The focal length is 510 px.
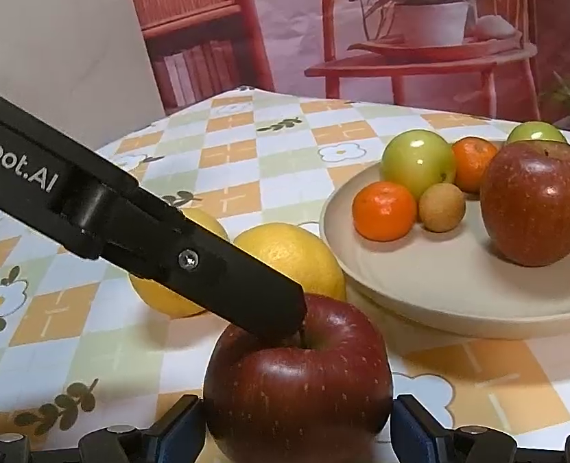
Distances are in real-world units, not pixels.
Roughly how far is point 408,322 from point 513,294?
0.178 feet

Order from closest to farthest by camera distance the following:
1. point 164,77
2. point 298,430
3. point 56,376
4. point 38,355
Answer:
point 298,430 < point 56,376 < point 38,355 < point 164,77

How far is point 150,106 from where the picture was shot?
4.135 ft

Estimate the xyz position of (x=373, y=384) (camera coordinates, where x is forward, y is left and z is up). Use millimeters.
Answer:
(130, -23, -40)

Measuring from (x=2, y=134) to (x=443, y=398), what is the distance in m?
0.177

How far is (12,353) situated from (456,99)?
90.0cm

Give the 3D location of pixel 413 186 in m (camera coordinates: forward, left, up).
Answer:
(0.295, -0.075, 0.027)

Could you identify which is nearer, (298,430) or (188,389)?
(298,430)

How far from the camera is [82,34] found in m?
1.157

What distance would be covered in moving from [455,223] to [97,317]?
0.704 ft

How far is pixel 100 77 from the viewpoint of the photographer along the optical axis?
1215 mm

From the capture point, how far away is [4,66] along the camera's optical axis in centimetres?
116.9

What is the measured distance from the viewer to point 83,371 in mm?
246

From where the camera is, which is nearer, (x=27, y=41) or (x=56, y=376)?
(x=56, y=376)

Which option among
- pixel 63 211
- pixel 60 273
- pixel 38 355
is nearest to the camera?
pixel 63 211

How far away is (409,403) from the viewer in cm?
12.4

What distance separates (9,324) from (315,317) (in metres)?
0.251

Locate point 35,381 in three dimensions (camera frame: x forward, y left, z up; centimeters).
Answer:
(24.5, 13.6, -7.8)

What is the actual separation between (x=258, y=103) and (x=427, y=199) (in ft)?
1.299

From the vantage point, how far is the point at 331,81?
0.933 metres

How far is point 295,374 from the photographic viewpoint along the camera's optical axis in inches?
4.83

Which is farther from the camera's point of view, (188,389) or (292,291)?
(188,389)

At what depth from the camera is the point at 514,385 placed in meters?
0.185
